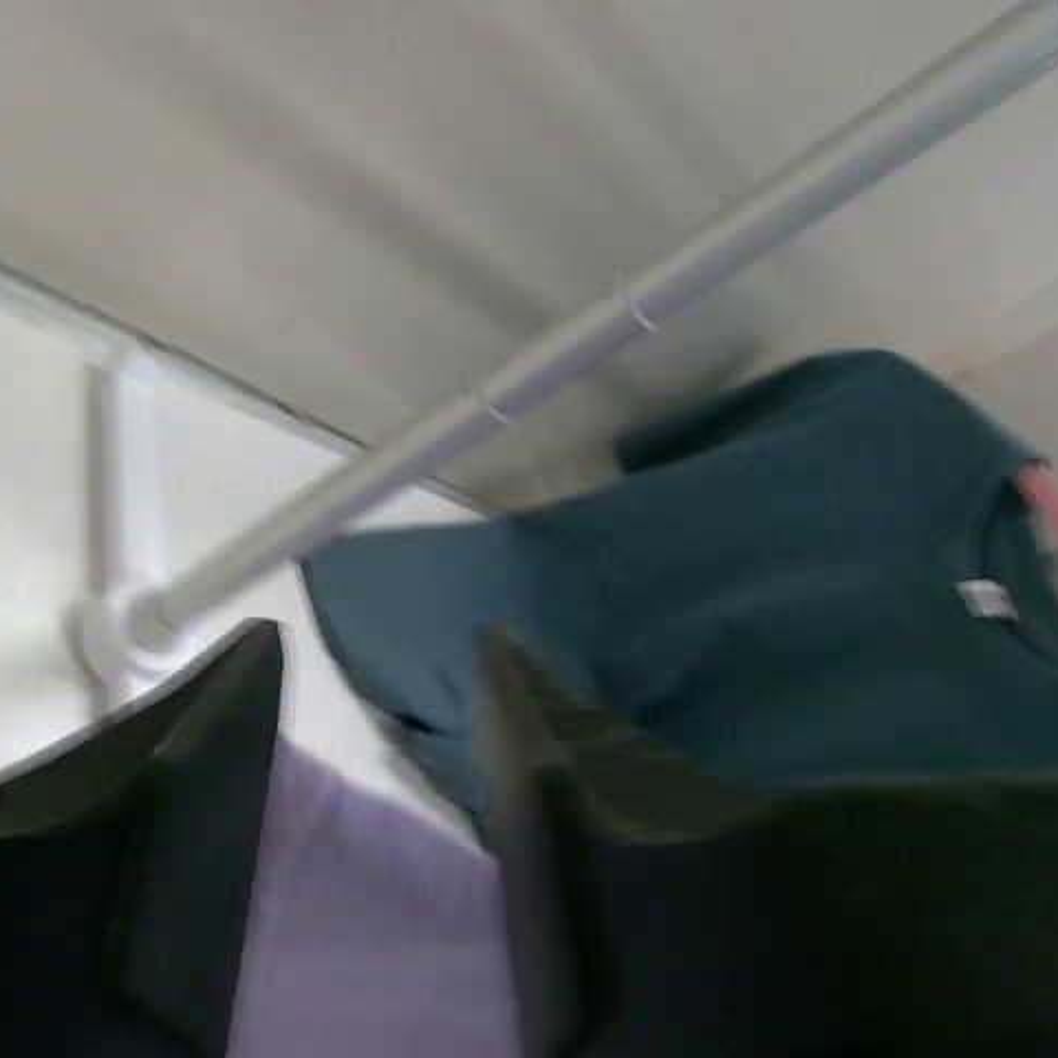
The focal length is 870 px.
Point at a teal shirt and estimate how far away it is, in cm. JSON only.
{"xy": [750, 596], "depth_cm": 66.8}
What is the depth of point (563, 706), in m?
0.10
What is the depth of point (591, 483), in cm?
86.2
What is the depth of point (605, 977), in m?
0.06
